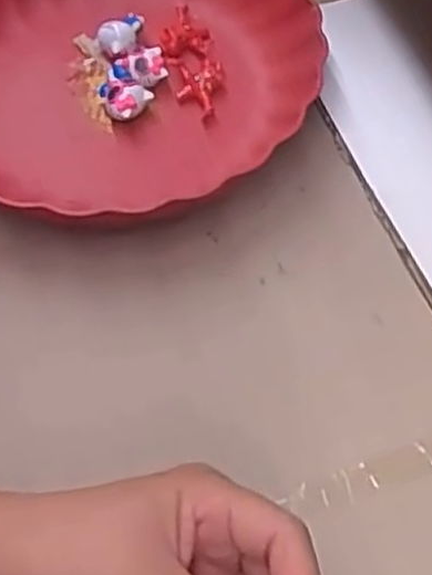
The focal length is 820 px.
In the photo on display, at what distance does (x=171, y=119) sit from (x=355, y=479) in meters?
0.246

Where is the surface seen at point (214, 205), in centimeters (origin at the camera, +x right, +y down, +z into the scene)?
(-0.1, -4.8, 47.3)

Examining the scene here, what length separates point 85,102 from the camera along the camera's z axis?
0.522 meters

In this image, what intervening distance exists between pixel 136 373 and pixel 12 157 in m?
0.154

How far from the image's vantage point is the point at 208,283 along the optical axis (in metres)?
0.456

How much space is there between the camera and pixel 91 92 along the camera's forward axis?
0.521 m

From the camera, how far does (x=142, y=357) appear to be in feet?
1.503

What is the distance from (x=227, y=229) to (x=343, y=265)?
0.226 feet

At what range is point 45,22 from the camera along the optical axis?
56.1 centimetres

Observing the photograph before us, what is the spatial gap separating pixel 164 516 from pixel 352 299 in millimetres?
175

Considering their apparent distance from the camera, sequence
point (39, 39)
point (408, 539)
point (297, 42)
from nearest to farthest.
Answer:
1. point (408, 539)
2. point (297, 42)
3. point (39, 39)

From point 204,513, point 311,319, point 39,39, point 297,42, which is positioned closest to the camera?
point 204,513

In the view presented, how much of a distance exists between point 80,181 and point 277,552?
26.4 cm

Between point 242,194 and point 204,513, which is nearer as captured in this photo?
point 204,513

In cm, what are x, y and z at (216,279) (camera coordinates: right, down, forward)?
(0.1, -0.5, 45.5)

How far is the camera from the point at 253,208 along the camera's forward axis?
473mm

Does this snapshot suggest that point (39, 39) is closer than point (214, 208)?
No

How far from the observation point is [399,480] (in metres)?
0.395

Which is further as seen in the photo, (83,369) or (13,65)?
(13,65)

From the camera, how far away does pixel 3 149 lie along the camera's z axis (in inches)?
19.87

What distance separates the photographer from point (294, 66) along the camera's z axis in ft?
1.638

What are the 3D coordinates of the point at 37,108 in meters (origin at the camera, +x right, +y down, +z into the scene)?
(-0.114, -0.115, 0.524)

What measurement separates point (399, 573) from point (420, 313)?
4.86 inches
